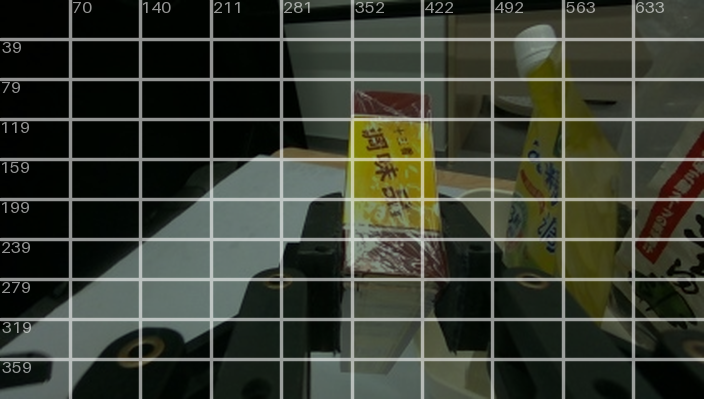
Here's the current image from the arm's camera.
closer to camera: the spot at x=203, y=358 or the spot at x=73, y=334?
spot at x=203, y=358

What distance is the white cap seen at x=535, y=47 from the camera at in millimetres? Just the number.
177

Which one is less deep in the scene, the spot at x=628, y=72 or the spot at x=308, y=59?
spot at x=628, y=72

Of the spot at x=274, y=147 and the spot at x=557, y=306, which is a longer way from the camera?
spot at x=274, y=147

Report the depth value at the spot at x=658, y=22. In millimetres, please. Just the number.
162

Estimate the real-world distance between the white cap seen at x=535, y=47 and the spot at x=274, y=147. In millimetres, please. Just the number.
1452

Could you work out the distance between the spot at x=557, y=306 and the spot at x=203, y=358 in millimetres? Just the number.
62

